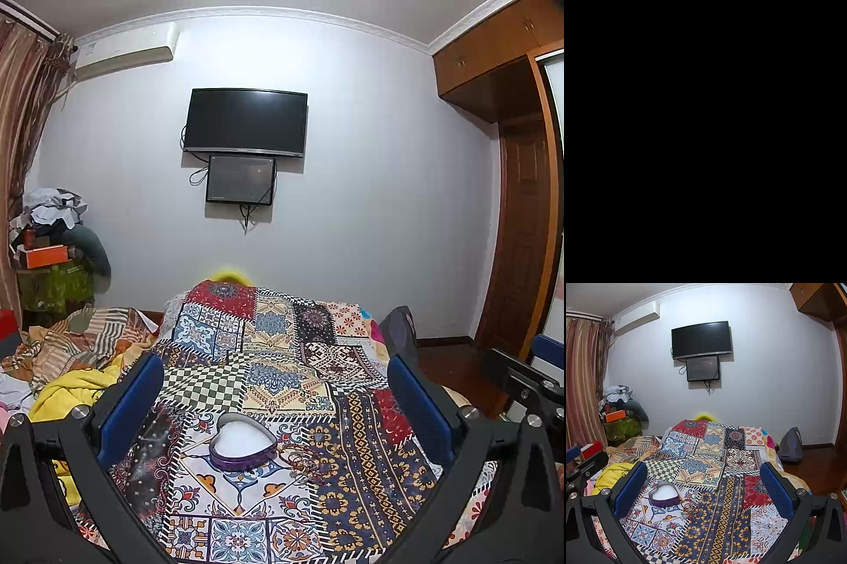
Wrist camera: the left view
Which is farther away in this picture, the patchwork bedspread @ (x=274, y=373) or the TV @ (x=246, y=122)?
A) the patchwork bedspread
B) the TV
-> B) the TV
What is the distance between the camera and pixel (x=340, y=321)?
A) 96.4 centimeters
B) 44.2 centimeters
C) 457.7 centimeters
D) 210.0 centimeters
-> A) 96.4 centimeters
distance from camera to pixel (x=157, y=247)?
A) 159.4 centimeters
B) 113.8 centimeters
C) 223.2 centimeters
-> A) 159.4 centimeters
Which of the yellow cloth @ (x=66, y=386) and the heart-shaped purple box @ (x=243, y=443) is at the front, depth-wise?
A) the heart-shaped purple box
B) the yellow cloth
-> A) the heart-shaped purple box
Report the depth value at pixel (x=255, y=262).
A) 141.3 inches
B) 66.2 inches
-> B) 66.2 inches
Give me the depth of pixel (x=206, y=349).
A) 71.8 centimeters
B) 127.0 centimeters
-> A) 71.8 centimeters
